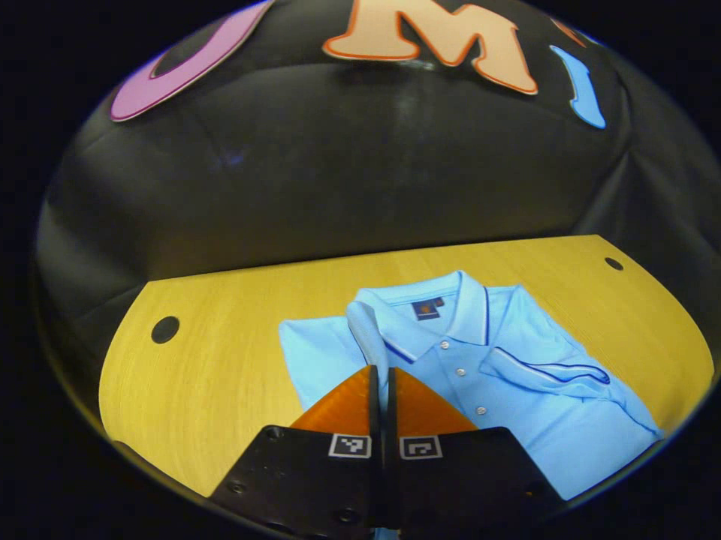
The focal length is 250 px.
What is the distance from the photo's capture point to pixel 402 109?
22.7 centimetres

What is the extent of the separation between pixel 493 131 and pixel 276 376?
1.386 feet

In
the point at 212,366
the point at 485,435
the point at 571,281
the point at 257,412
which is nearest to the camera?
the point at 485,435

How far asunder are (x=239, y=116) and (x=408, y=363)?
0.357 metres

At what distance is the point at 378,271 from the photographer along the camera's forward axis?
310 mm

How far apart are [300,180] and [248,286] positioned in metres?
0.167

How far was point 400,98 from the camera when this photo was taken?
8.52 inches

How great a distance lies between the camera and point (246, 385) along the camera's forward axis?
0.173 meters

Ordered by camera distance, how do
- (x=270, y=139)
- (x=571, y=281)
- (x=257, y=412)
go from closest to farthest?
(x=257, y=412), (x=270, y=139), (x=571, y=281)

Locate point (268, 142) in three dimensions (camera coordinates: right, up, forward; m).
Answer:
(-0.114, 0.171, 0.232)

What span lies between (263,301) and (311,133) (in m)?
0.231

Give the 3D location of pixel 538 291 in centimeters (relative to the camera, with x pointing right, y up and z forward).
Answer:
(23.2, -3.1, 25.2)

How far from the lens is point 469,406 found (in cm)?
14.9

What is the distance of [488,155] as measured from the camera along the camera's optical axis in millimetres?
271

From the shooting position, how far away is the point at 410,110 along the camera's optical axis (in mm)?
228

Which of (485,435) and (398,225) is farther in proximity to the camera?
(398,225)

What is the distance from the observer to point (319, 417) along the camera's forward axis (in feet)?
0.271

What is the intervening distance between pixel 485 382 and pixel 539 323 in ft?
0.350

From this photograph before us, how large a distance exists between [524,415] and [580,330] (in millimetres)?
156

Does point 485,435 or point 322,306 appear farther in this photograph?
point 322,306

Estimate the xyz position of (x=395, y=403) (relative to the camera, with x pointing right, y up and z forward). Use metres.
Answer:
(0.014, -0.070, 0.094)

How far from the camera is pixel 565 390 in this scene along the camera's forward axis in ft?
0.416
